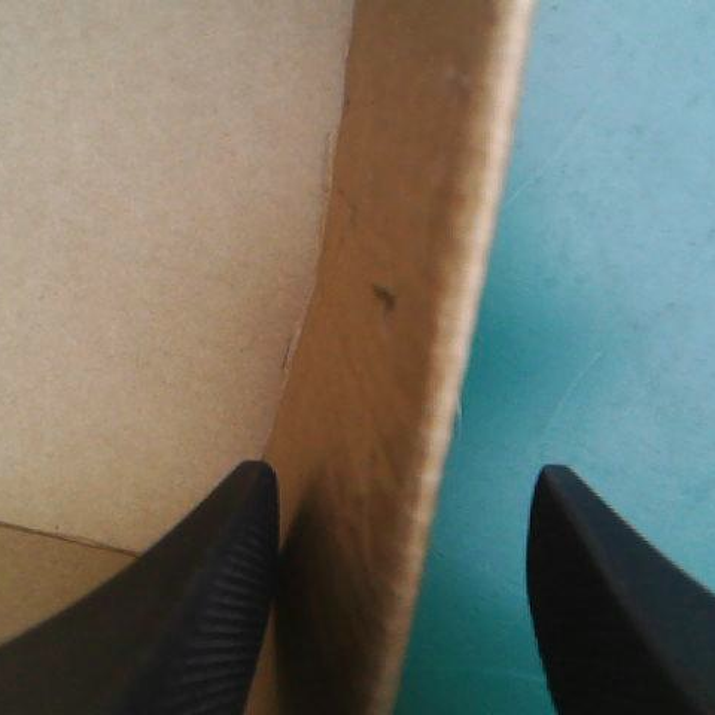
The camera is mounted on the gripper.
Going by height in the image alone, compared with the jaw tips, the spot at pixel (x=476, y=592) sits lower.
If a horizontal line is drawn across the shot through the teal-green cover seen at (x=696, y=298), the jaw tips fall below it.
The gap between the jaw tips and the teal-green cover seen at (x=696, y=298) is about 0.089 metres.
